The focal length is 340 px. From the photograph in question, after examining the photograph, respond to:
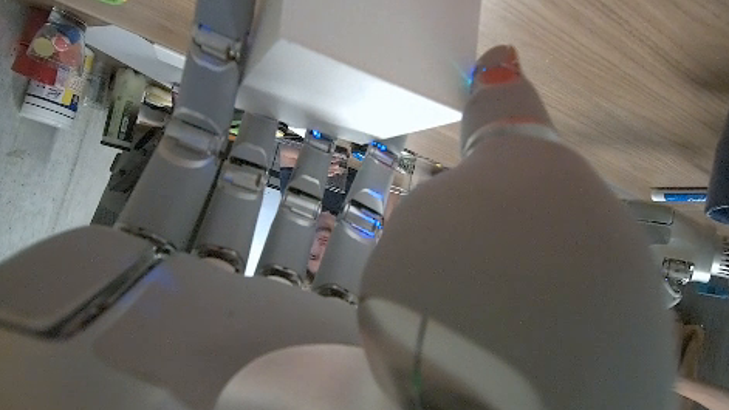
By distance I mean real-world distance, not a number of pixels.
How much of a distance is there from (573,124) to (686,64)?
158 mm

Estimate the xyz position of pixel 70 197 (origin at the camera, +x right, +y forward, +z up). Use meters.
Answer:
(-1.225, 1.339, 0.029)

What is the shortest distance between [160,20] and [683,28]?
574 mm

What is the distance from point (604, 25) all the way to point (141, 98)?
1140 millimetres

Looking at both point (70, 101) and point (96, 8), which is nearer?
point (96, 8)

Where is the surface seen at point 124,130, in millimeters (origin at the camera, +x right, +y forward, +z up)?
(-701, 947, 200)

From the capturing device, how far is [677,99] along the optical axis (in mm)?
354

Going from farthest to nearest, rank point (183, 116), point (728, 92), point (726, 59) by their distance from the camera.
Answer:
point (728, 92) > point (726, 59) > point (183, 116)

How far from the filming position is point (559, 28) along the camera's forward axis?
0.295 meters

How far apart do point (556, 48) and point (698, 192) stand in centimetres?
42.0

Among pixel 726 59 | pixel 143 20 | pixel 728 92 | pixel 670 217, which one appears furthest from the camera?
pixel 143 20

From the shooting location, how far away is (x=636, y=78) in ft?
1.097

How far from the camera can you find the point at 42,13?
0.704 m

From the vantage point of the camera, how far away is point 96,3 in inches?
18.50

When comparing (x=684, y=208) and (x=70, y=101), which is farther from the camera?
(x=70, y=101)

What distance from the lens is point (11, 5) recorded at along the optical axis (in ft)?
2.184

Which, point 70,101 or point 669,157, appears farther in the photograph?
point 70,101

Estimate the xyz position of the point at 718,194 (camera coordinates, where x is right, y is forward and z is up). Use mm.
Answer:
(269, 283, 8)

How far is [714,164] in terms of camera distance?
0.972 feet

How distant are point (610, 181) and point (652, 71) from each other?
0.365m

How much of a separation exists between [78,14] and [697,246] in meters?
1.064

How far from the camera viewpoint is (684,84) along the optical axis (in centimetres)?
32.7

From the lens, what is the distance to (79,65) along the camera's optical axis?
0.696 metres
